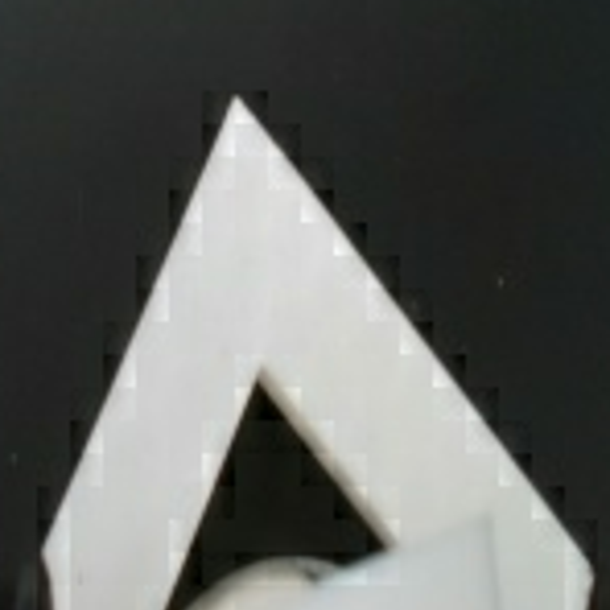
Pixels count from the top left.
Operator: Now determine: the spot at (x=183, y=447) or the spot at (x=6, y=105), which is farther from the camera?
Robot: The spot at (x=6, y=105)
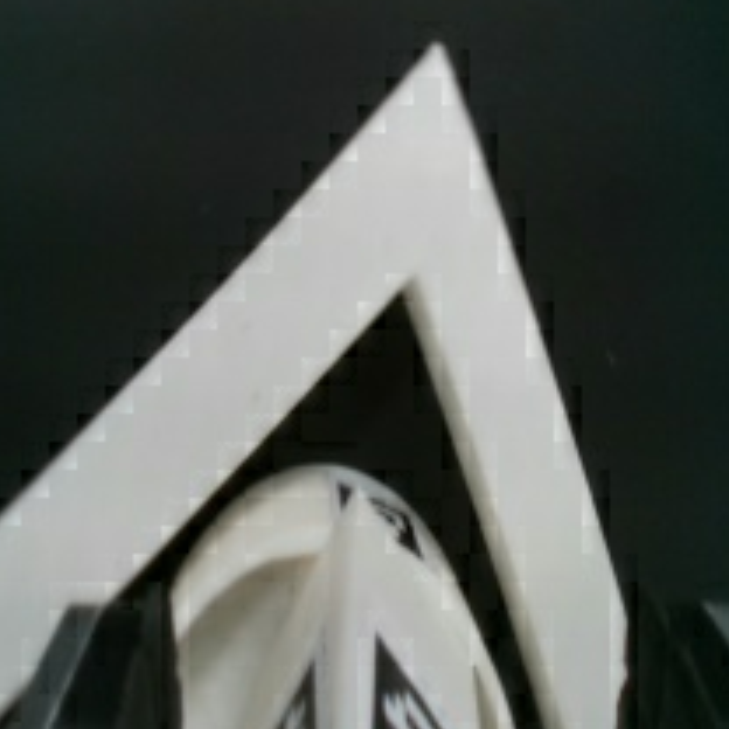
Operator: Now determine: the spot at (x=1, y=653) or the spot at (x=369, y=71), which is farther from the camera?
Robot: The spot at (x=369, y=71)
